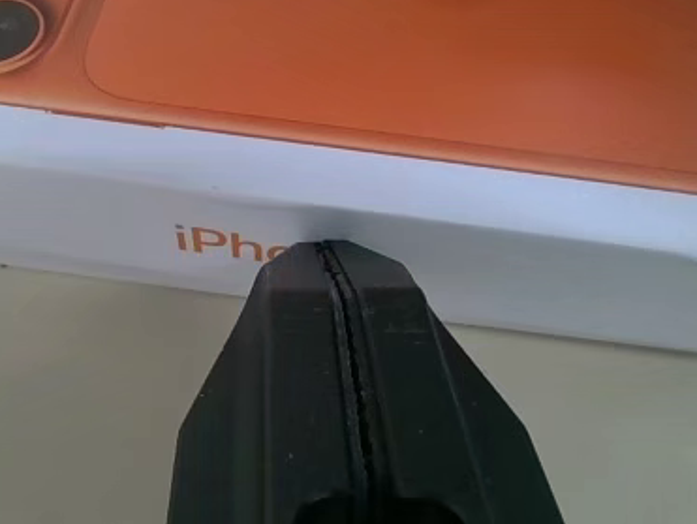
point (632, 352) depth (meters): 0.131
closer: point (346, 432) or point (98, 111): point (346, 432)
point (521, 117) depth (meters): 0.100
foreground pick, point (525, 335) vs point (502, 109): point (502, 109)
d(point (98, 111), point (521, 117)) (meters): 0.056
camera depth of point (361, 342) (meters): 0.071
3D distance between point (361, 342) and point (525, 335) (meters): 0.063
